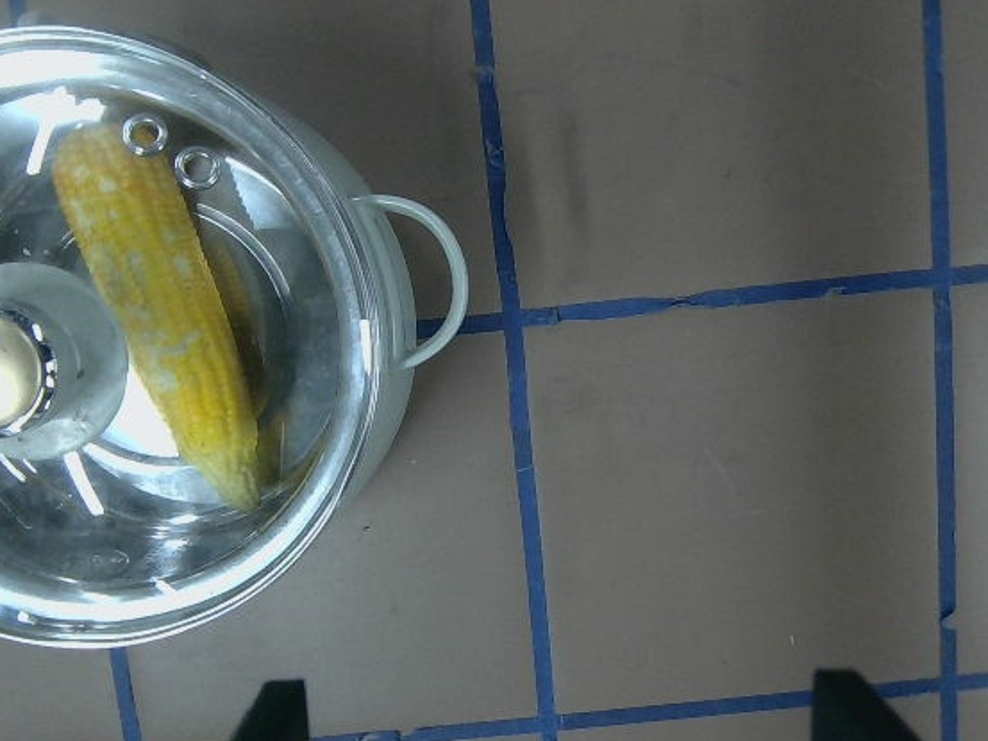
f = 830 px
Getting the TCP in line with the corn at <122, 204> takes 17.0cm left and 11.6cm up.
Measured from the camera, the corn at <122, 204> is 35.2cm away.
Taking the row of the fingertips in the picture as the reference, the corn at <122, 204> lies above it.
